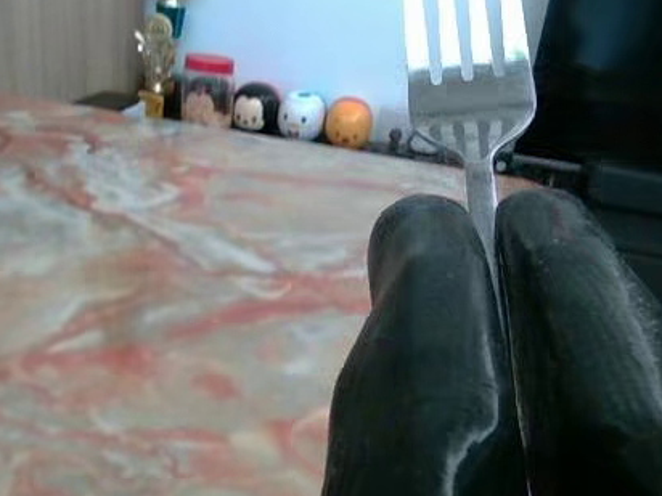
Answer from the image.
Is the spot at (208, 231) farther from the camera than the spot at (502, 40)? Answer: yes
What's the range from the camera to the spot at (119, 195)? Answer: The estimated depth of the spot at (119, 195) from the camera is 58.3 cm.
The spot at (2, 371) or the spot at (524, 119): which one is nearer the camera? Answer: Out of the spot at (2, 371) and the spot at (524, 119), closest to the camera is the spot at (524, 119).
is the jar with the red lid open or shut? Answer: it's shut, with the red lid on top.
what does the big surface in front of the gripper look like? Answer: it's a shiny marble-patterned surface with swirls of pinkish red, white and grey.
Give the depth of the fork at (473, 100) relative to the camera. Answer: From the viewpoint of this photo, the fork at (473, 100) is 11.8 cm away.
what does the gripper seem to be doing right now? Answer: holding up a fork
